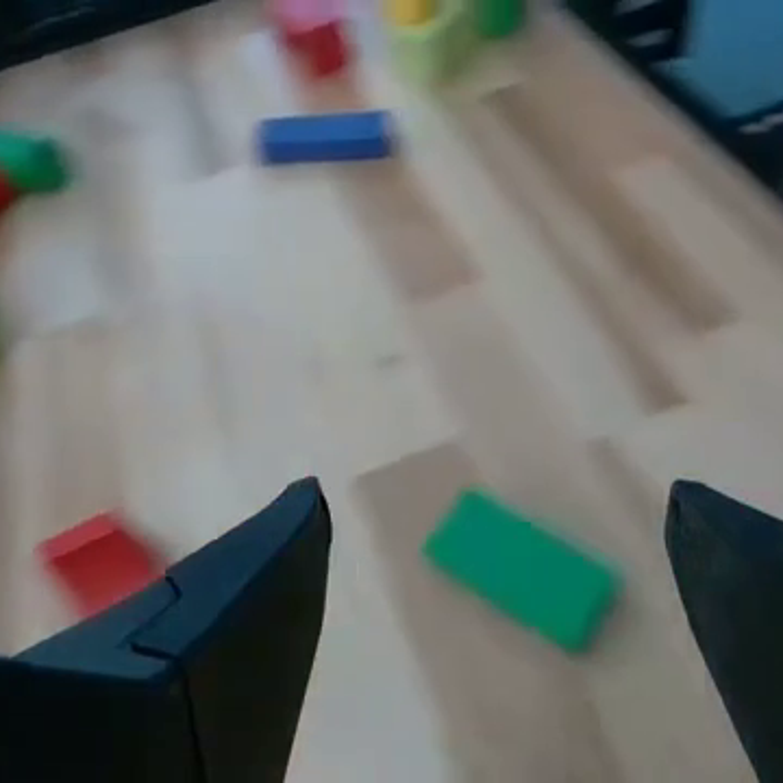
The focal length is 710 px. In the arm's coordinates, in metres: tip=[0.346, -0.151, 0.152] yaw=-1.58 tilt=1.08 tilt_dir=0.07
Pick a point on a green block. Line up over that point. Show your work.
Green block: pixel (523, 568)
Where the gripper would land: (534, 761)
Offset right in the image: about 0.002 m
Offset up in the image: about 0.054 m
Image right, in the arm's axes = (cos(yaw), sin(yaw)) = (cos(-1.58), sin(-1.58)) = (-0.009, -1.000)
Image up, in the arm's axes = (-sin(yaw), cos(yaw)) = (1.000, -0.009)
Move = offset right * image right + offset up * image up = 0.002 * (-0.009, -1.000) + 0.054 * (1.000, -0.009) = (0.054, -0.002) m
Target = tip + move = (0.346, -0.151) + (0.054, -0.002) = (0.400, -0.153) m
Length of the move = sqrt(0.054^2 + (-0.002)^2) = 0.054 m
Lined up already (within 0.02 m)? 0.054 >= 0.02, so no
